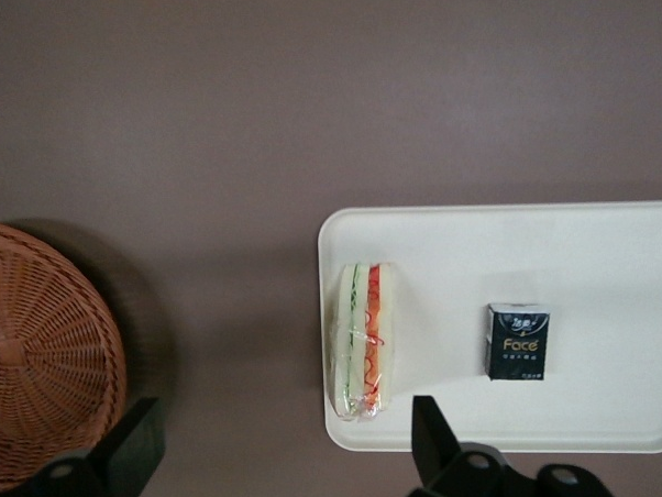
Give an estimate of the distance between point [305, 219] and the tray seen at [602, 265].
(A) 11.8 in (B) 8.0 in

A

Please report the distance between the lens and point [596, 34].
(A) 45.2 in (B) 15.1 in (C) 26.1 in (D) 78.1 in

B

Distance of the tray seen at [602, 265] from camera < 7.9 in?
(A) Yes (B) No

B

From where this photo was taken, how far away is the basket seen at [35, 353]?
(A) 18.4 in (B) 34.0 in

A

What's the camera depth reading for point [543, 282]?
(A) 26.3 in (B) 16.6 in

B

